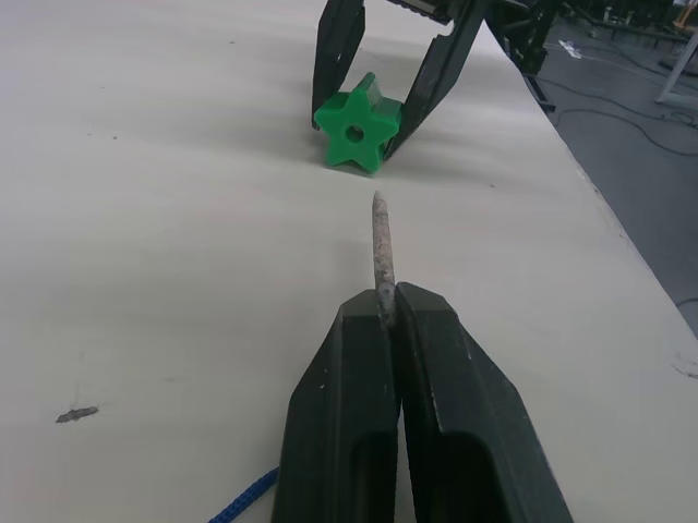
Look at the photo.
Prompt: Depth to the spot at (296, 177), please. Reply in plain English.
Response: About 17.2 cm.

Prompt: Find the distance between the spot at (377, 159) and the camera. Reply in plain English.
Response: 17.6 cm or so.

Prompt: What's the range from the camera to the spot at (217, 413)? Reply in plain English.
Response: That's 9.5 cm.

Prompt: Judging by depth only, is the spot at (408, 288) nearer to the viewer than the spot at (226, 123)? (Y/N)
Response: Y

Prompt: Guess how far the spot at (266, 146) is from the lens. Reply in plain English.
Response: Close to 18.6 cm.

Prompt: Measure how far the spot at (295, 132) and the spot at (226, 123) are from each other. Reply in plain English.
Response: Approximately 3.2 cm.

